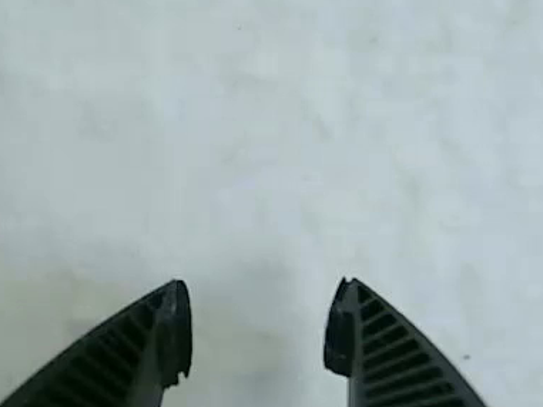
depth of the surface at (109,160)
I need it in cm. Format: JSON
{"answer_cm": 19.5}

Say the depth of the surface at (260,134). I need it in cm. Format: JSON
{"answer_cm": 20.4}

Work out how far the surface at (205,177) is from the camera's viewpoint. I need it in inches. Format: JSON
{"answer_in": 7.8}

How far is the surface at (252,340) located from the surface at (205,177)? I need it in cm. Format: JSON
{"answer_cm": 5.2}

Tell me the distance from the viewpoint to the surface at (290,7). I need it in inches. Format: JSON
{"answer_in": 8.3}

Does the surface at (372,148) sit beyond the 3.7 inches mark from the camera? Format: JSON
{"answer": true}

